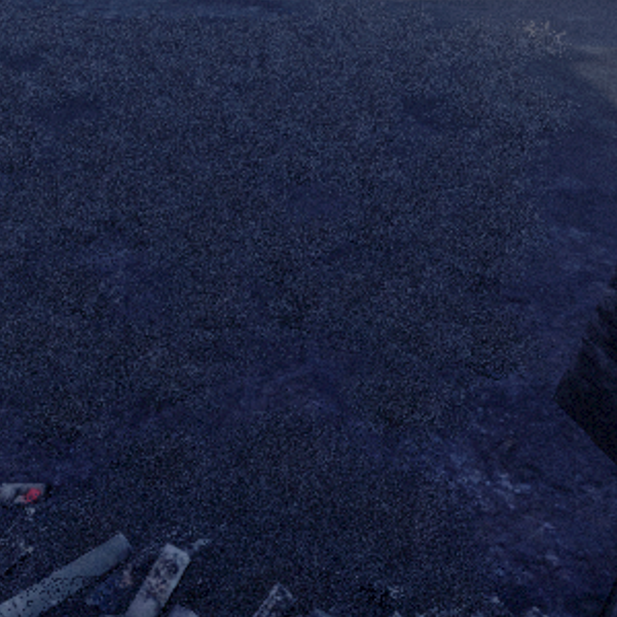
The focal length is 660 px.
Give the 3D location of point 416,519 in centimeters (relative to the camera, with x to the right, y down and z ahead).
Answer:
(77, 154, 458)

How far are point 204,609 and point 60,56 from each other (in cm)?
1099

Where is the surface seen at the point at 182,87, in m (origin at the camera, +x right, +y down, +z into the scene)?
(-2.17, -3.62, 11.86)

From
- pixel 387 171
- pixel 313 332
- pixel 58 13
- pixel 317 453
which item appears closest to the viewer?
pixel 317 453

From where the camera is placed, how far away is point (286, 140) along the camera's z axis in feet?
34.5

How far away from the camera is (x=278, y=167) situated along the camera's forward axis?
959cm

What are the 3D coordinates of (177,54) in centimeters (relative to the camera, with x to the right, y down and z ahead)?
(-245, -456, 1307)

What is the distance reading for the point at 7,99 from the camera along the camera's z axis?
35.3 ft

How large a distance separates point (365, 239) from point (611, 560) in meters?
4.65

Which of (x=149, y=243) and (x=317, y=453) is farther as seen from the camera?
(x=149, y=243)

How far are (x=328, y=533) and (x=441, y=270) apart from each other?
3772 mm

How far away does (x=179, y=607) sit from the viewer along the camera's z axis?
3.79 meters

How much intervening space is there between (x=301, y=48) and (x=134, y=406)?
9.17m

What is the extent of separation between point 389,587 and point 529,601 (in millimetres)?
1112

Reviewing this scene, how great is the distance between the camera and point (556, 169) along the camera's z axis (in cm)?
1057

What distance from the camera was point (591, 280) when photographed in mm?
8083

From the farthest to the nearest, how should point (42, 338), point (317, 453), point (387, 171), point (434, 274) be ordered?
point (387, 171) > point (434, 274) > point (42, 338) > point (317, 453)

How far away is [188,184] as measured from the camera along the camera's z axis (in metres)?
8.73

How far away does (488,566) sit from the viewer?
14.3 feet

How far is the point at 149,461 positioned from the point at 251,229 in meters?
3.39

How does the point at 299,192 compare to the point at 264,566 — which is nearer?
the point at 264,566

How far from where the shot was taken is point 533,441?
5.85 meters
